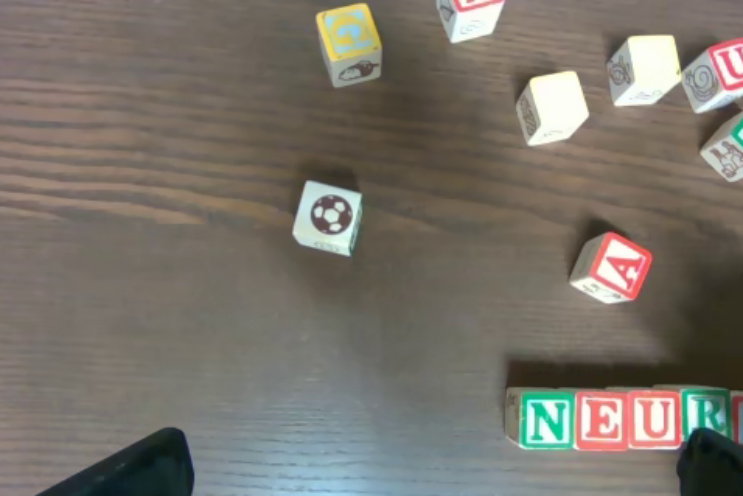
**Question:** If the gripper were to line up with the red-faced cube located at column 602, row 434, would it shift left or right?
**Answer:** Right

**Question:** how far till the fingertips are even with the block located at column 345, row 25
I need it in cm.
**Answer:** 24.1 cm

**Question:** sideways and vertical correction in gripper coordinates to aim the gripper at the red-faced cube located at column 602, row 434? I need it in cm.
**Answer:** 9.1 cm to the right, 11.8 cm down

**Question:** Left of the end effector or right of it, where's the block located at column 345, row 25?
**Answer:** Left

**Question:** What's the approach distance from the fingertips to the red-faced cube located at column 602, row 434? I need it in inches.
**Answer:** 5.2 in

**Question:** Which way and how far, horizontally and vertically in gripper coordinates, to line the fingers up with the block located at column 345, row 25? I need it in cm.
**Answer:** 4.7 cm to the left, 7.7 cm up

